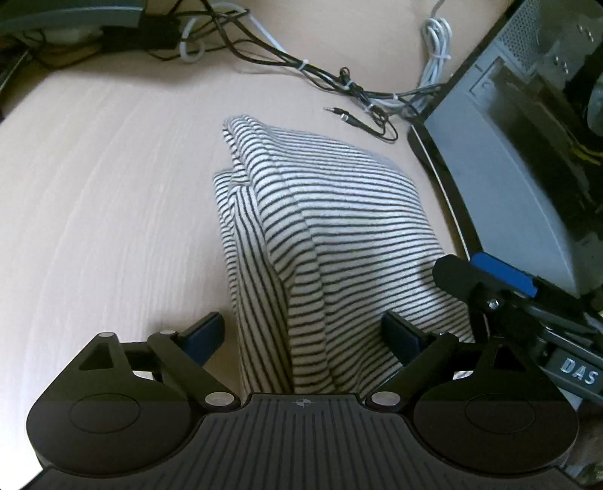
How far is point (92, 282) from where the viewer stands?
12.6 cm

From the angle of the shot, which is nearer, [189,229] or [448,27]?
[189,229]

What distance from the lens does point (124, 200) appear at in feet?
0.524

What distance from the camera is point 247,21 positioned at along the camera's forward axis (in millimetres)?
268

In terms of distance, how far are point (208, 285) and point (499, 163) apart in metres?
0.297

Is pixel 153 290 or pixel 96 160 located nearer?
pixel 153 290

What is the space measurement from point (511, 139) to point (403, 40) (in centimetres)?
22.2

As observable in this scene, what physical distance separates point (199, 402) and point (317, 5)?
0.421 metres

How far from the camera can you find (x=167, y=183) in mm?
180

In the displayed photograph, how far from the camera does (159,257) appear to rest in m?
0.154

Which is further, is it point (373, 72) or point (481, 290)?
point (373, 72)

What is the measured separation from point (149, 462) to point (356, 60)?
457mm

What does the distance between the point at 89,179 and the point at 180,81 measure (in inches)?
6.44

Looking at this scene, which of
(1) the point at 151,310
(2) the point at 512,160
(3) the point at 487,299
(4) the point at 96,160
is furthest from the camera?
(2) the point at 512,160

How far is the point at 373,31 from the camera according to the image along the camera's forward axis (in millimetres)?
304

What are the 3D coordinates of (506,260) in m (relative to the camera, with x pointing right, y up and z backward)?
(0.192, -0.011, -0.217)

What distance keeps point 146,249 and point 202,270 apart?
0.037 m

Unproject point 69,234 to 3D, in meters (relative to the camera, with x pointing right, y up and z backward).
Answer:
(-0.142, 0.009, -0.130)

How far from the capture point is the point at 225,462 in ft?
0.132

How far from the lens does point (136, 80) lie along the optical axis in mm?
224

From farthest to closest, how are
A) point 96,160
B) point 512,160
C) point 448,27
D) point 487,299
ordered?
1. point 448,27
2. point 512,160
3. point 96,160
4. point 487,299

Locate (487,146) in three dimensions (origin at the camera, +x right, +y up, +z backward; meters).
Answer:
(0.208, 0.115, -0.254)

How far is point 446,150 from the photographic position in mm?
312
